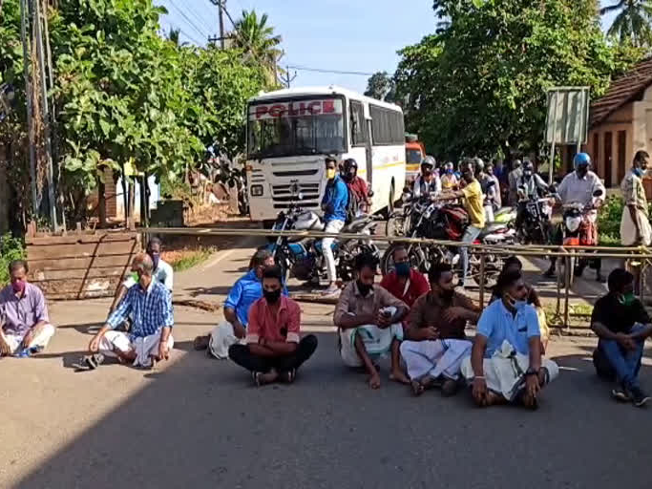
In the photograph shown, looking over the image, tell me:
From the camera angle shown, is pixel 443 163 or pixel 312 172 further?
pixel 443 163

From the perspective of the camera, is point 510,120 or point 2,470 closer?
point 2,470

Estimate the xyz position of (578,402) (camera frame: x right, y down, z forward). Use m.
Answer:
(1.92, 1.20, 6.07)

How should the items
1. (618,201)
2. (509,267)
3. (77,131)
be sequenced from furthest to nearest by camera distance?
1. (618,201)
2. (77,131)
3. (509,267)

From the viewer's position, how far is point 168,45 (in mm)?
15507

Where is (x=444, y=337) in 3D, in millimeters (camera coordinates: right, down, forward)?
(998, 785, 6692)

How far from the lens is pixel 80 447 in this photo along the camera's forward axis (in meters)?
5.20

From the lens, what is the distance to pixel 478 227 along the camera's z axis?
416 inches

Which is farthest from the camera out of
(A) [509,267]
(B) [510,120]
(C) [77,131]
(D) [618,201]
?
(B) [510,120]

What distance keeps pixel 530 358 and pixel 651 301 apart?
3615mm

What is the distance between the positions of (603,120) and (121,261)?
19.9m

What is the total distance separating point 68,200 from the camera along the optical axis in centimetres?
1513

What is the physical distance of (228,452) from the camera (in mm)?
5071

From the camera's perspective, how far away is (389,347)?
6.74 meters

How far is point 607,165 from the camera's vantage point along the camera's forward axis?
2731 cm

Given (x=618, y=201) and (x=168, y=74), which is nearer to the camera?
(x=168, y=74)

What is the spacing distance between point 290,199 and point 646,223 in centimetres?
745

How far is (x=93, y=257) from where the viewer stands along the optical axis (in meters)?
10.6

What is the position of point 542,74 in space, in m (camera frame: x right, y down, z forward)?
(6.07, -4.78, 22.29)

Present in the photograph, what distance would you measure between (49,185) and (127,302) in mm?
6232

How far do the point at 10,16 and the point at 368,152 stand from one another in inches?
302

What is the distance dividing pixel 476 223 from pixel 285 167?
227 inches

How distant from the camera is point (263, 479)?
4639mm
